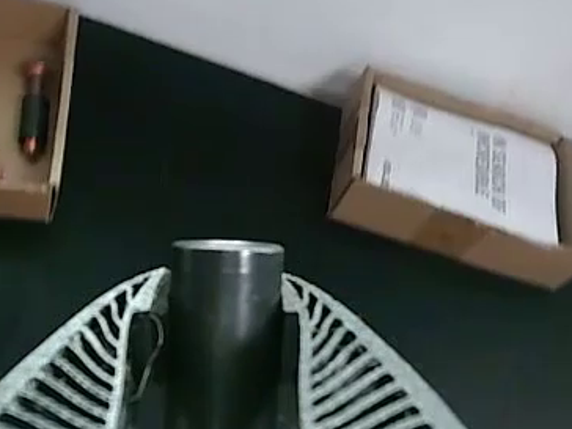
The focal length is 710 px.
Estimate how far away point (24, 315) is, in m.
0.419
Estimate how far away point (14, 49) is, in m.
0.536
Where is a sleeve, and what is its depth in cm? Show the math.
Pixel: (228, 360)
Opposite edges: (165, 353), (282, 362)
Apparent size = √((282 − 165)² + (362 − 353)²) = 117 px
Physical size ≈ 2.0 cm
Distance = focal length × physical size ÷ apparent size = 710 × 2.0 ÷ 117 = 12.1 cm
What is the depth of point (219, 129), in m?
0.549
